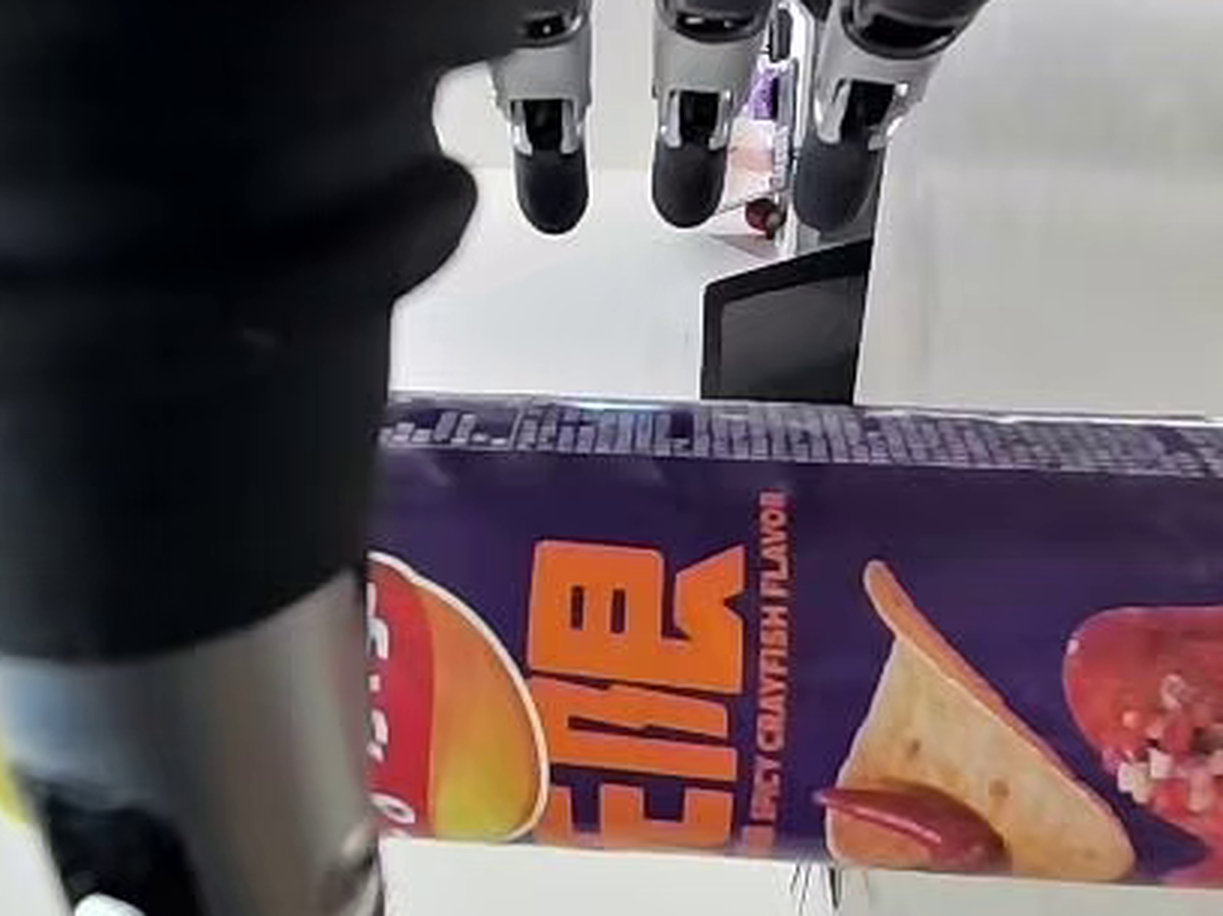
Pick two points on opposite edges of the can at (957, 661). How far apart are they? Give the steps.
True span ~ 4.9 cm
Opposite edges: (950, 873), (967, 417)
Apparent span = sqrt((967 - 950)**2 + (873 - 417)**2) = 456 px
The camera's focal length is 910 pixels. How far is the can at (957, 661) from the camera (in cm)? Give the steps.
Distance from the camera = focal length * true span / apparent span = 910 * 4.9 / 456 = 9.8 cm
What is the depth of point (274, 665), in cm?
6.4
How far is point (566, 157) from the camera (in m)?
0.19
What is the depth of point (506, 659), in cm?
9.7
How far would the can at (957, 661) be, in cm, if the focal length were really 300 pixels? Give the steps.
Distance from the camera = focal length * true span / apparent span = 300 * 4.9 / 456 = 3.2 cm
